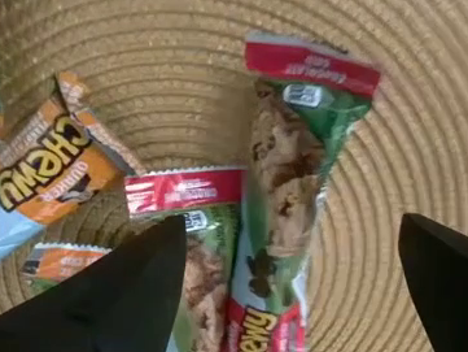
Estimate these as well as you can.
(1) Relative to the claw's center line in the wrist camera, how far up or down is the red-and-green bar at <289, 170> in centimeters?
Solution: up 0.5
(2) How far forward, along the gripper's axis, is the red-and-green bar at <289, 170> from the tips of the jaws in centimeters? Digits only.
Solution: 2.8
